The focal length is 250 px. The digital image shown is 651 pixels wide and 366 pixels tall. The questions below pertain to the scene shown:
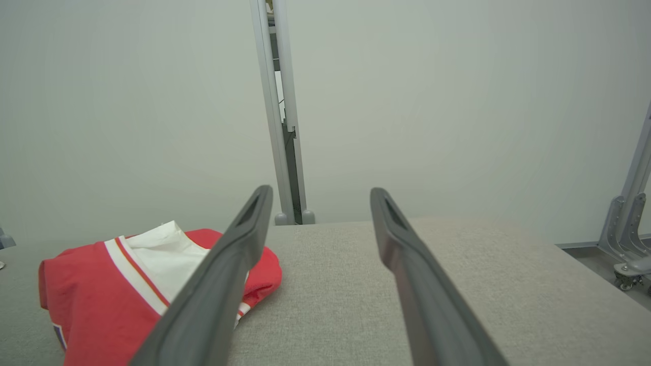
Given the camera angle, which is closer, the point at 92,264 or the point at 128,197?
the point at 92,264

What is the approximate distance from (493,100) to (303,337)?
705 mm

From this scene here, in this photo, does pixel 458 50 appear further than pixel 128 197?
No

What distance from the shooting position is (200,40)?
60.7cm

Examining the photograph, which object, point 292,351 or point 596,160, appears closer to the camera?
point 292,351

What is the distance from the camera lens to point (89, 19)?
1.929 feet

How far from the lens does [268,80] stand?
2.095 feet

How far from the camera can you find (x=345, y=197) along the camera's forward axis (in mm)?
748

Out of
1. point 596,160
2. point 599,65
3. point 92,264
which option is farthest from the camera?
point 596,160

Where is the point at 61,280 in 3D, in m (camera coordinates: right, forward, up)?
(-0.206, 0.186, -0.080)

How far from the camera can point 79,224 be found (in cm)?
79.0

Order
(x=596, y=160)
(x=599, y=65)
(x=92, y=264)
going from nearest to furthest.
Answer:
(x=92, y=264), (x=599, y=65), (x=596, y=160)

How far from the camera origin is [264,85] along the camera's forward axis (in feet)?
2.10

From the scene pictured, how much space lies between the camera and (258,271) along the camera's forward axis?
27.4 centimetres

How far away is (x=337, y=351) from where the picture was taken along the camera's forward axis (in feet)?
0.71

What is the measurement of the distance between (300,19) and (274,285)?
1.967ft

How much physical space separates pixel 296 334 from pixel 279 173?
0.52m

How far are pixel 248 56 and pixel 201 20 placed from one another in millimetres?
137

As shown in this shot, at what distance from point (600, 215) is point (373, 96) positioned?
0.80m

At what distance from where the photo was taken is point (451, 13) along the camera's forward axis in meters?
0.57

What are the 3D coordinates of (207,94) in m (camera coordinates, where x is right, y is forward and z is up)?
(-0.302, 0.647, 0.224)

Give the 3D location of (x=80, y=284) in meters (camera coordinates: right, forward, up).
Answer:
(-0.191, 0.187, -0.083)

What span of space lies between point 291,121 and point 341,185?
23.0cm
